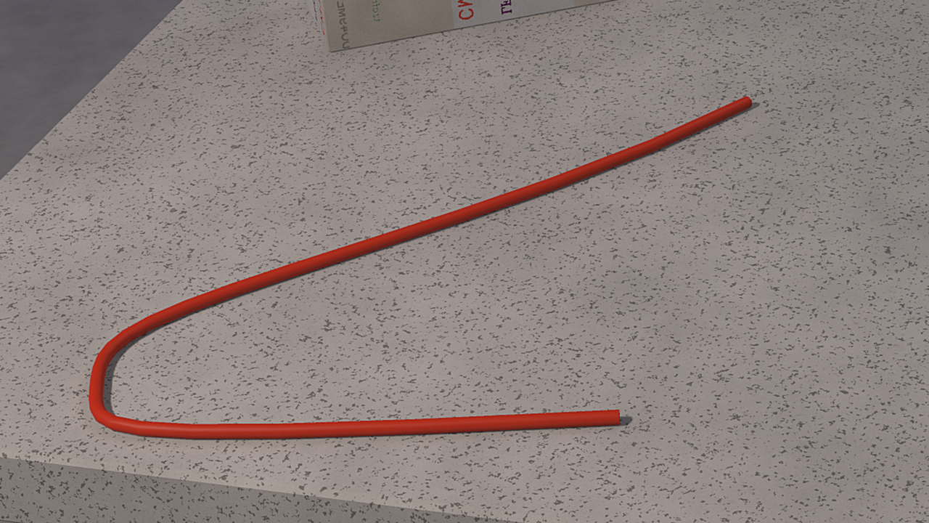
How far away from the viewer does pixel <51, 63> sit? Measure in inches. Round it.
approx. 109 inches
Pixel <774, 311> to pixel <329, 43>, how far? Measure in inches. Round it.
approx. 11 inches
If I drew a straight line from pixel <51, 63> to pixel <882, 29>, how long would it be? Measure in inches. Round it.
approx. 73 inches
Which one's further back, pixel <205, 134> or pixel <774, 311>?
pixel <205, 134>
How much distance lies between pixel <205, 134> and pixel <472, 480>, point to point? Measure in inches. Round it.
approx. 11 inches
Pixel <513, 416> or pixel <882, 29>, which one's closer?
pixel <513, 416>
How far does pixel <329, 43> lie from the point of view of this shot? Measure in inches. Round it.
approx. 42 inches
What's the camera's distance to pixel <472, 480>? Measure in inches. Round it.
approx. 31 inches
